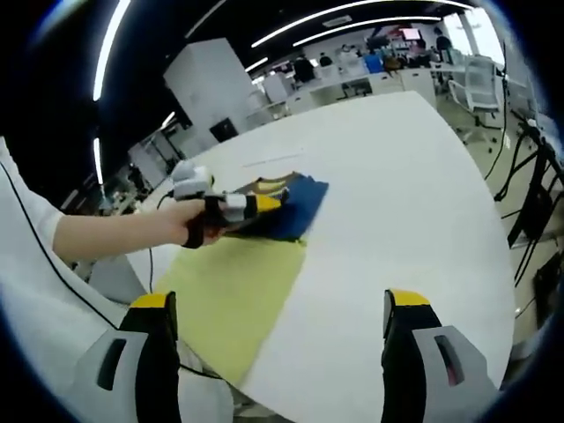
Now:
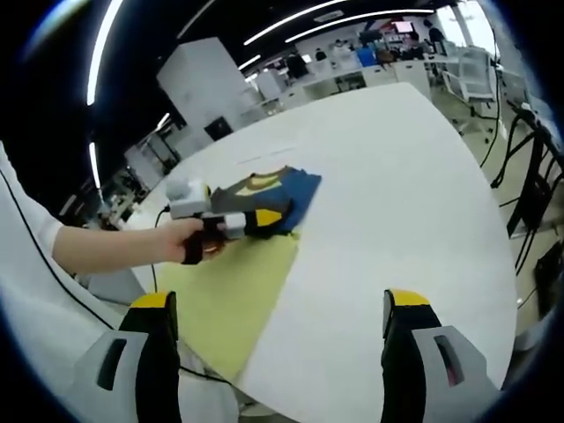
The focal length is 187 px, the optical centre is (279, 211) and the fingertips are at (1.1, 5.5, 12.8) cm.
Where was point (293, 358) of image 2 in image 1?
[298, 362]
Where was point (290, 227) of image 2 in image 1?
[297, 234]
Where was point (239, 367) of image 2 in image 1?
[243, 371]
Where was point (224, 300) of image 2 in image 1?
[229, 301]
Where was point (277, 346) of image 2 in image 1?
[282, 350]
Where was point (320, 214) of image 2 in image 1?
[327, 220]
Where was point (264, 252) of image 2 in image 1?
[272, 256]
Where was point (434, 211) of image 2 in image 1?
[438, 221]
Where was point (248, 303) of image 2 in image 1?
[254, 306]
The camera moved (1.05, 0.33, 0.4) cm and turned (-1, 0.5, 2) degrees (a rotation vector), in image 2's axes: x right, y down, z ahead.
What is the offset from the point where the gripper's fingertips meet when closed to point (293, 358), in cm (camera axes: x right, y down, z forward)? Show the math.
Same point in image 1: (298, 362)
Lens distortion: too large to triangulate
Depth by eye ≈ 16.0 cm
Right of the camera ≈ 1.6 cm
Down from the camera ≈ 16.3 cm
From the fingertips = (right, down, depth) - fingertips = (1.6, 16.3, 16.0) - (1.1, 5.5, 12.8) = (0.5, 10.8, 3.2) cm
Between the fingers? no
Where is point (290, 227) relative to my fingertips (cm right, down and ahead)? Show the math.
Same point in image 1: (297, 234)
Lens distortion: small
Without the rotation = (297, 234) rotated by (1, -0.5, -2) degrees = (296, 230)
Disparity in x = 296 - 290 = 6 px, too small to triangulate
Depth by eye ≈ 30.4 cm
Right of the camera = (x - centre x) · depth / focal length = (290 - 279) · 30.4 / 187 = 1.8 cm
Down from the camera = (y - centre y) · depth / focal length = (227 - 211) · 30.4 / 187 = 2.6 cm
From the fingertips = (right, down, depth) - fingertips = (1.8, 2.6, 30.4) - (1.1, 5.5, 12.8) = (0.7, -2.9, 17.6) cm
Between the fingers? no
